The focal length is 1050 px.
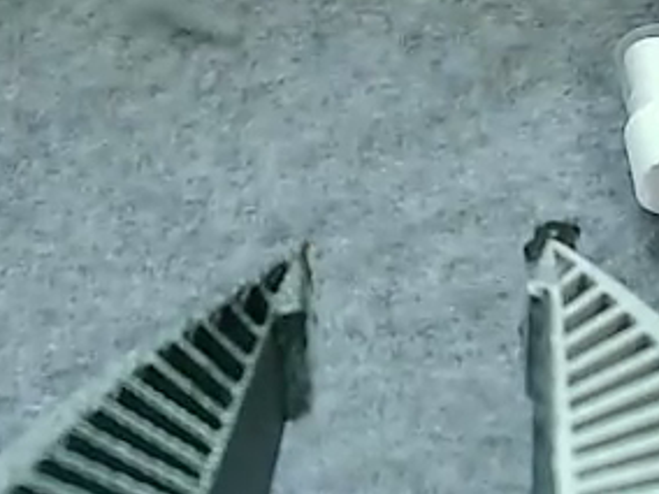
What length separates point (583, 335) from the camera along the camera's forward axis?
114 mm

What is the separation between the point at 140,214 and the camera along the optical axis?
0.870ft

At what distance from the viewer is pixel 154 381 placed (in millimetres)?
112

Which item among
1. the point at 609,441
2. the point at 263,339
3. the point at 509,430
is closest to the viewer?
the point at 609,441

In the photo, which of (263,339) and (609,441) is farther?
(263,339)

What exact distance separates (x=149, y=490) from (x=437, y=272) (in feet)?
0.479

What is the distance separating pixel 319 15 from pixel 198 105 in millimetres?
43

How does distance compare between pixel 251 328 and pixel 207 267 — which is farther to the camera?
pixel 207 267

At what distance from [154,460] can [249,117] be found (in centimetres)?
18.0

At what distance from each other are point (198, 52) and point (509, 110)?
91mm

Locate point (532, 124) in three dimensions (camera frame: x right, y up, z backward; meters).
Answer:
(0.049, 0.030, -0.252)

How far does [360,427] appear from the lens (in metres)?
0.224

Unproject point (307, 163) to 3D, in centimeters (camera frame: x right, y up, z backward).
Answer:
(-0.6, 2.1, -26.1)

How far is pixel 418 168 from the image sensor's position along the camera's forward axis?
253 mm

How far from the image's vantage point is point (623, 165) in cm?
24.1

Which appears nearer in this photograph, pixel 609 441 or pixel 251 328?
pixel 609 441

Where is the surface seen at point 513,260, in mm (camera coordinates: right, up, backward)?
(41, -3, -235)

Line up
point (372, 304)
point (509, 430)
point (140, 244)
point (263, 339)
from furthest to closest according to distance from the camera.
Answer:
point (140, 244), point (372, 304), point (509, 430), point (263, 339)

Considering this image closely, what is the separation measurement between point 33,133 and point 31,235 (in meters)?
0.034

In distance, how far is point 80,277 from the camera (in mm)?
260

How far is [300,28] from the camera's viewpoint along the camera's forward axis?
0.286m

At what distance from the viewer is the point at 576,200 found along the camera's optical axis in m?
0.239

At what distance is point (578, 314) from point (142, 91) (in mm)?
194
